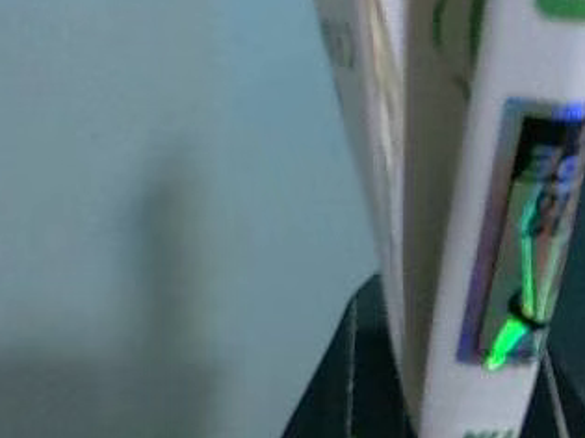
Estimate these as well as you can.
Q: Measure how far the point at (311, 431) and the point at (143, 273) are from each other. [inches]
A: 7.0 in
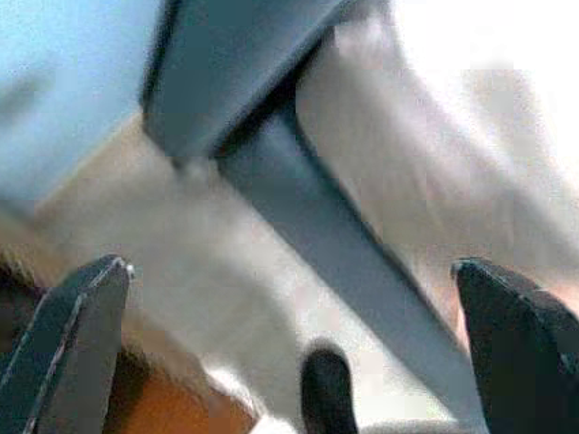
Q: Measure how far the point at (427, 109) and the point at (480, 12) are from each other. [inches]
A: 3.1 in
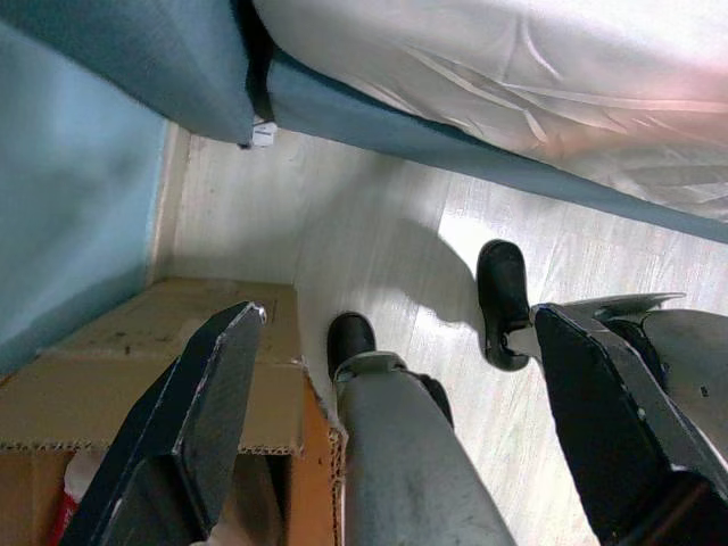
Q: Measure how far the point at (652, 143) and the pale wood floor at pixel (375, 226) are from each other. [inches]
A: 14.5 in
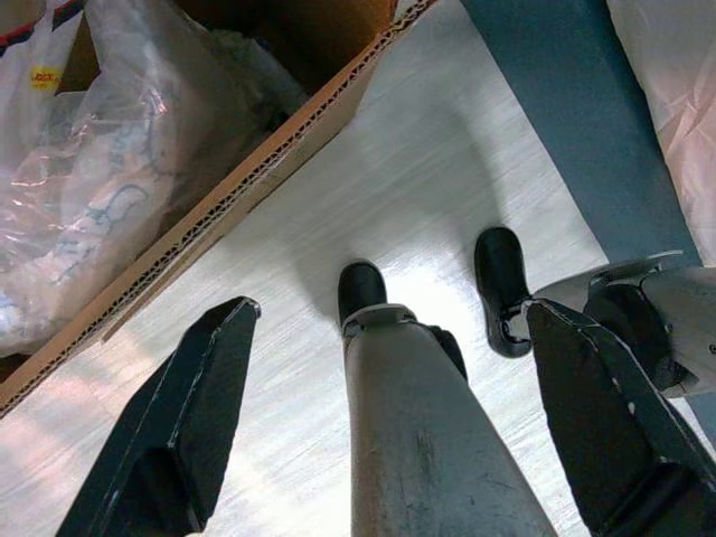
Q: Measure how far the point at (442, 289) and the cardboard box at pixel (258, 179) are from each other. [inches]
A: 19.4 in
